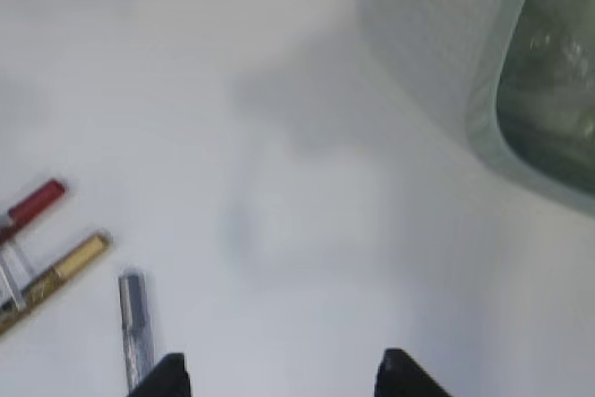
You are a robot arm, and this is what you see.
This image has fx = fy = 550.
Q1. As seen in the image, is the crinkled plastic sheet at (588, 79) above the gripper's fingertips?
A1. yes

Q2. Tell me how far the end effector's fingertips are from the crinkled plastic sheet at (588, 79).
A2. 28.4 cm

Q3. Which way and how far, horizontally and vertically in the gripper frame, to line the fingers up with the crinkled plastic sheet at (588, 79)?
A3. right 17.7 cm, up 3.0 cm

